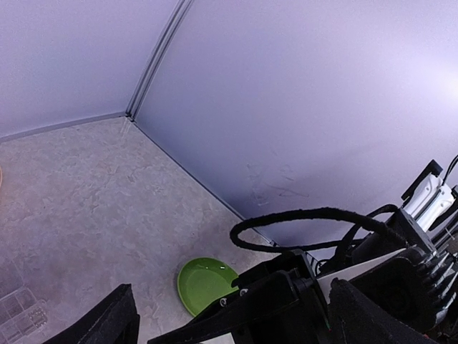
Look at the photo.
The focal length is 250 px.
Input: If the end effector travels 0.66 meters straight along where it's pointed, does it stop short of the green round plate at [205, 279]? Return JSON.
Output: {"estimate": false}
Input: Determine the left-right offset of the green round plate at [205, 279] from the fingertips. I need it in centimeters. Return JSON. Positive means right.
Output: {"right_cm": -4.7}
